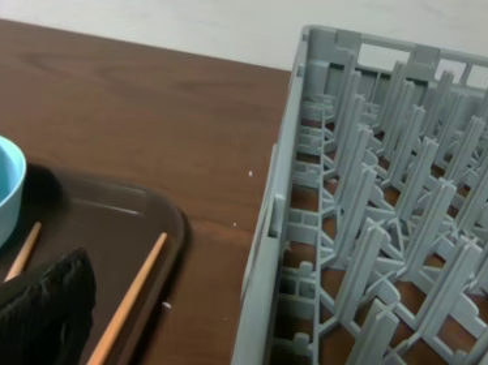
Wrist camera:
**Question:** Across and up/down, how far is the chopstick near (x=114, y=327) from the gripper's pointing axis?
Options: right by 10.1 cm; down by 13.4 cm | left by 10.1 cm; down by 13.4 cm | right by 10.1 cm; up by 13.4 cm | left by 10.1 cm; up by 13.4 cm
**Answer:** left by 10.1 cm; down by 13.4 cm

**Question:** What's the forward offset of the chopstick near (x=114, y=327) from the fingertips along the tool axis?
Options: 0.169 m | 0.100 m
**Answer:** 0.100 m

